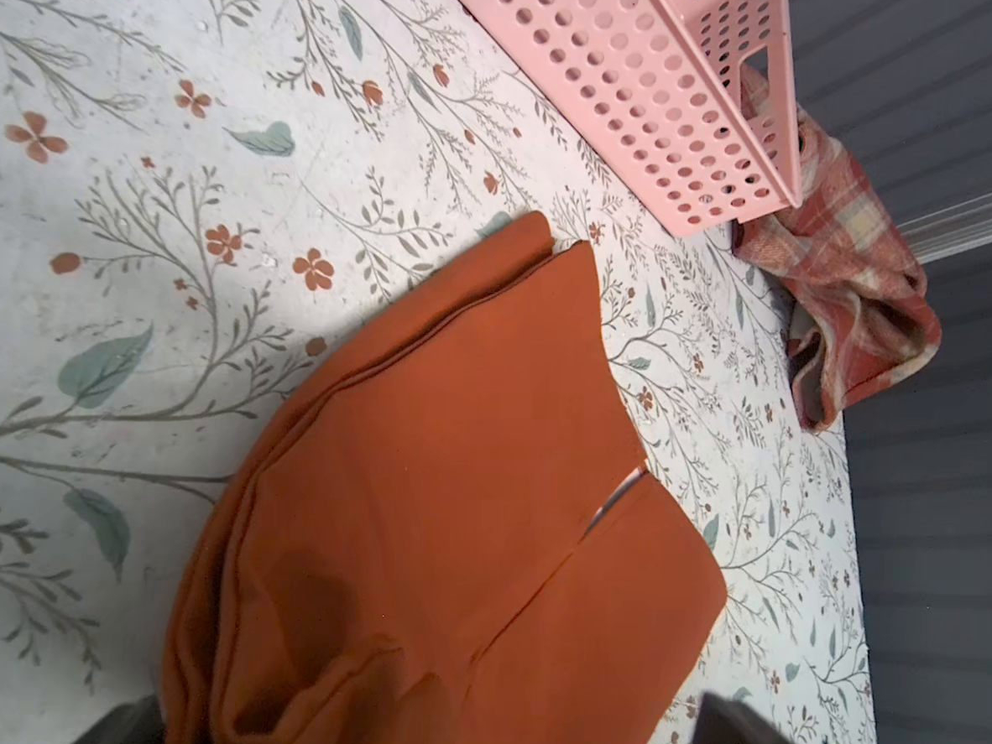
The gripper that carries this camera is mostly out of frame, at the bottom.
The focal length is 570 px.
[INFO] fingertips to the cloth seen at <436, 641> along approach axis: 0.098 metres.
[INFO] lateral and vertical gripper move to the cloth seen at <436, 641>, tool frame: 0.006 metres to the right and 0.088 metres down.
